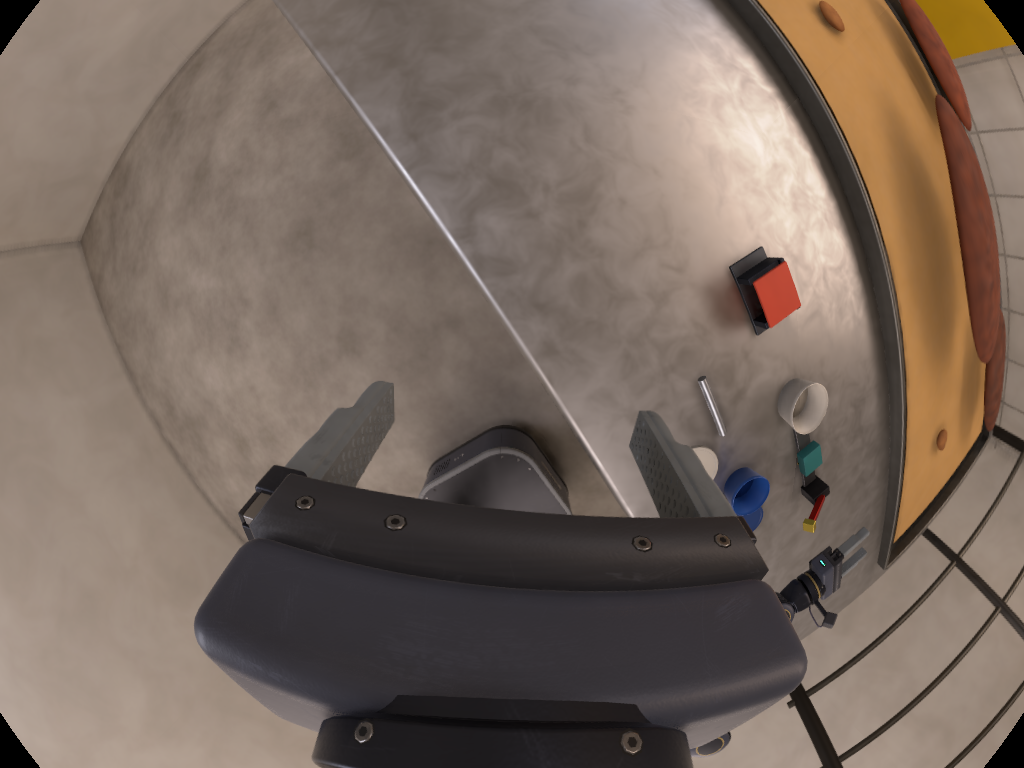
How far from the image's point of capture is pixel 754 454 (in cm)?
59.5

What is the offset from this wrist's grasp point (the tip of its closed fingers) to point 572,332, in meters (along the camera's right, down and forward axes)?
(0.088, -0.090, 0.369)

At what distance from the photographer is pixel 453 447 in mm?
1436

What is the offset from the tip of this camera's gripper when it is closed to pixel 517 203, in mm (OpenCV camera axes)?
(6, -270, 313)

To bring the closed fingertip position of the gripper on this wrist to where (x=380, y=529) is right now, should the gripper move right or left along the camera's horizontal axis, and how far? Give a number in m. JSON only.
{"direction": "left", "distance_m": 0.027}

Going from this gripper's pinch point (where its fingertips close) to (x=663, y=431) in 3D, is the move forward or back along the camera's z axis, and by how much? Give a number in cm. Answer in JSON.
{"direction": "back", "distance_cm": 2.1}

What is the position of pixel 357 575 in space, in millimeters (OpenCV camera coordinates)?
(-26, 32, 53)

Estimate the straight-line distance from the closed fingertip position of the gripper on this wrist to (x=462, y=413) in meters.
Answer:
1.25

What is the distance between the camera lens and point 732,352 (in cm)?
53.6

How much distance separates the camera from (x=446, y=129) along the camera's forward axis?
44.0cm

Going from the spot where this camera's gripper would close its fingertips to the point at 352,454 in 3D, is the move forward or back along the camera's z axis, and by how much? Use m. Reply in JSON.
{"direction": "back", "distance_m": 0.049}

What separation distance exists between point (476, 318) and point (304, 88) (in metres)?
1.25

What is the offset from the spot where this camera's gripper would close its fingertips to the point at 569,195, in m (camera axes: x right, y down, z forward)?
(0.080, -0.283, 0.308)

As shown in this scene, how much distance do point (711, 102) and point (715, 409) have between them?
1.707 feet

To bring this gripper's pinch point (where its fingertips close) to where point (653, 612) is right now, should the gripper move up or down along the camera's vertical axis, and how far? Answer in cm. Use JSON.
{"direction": "down", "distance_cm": 2.5}

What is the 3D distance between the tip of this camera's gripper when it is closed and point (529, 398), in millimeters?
1209

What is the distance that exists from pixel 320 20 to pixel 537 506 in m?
1.45

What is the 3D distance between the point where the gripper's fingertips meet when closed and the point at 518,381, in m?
1.19

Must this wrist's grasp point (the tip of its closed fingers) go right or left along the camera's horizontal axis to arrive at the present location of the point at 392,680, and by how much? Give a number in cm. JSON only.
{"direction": "left", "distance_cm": 1.8}

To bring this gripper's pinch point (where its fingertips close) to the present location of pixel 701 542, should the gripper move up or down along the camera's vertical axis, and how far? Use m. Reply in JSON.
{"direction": "down", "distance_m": 0.020}
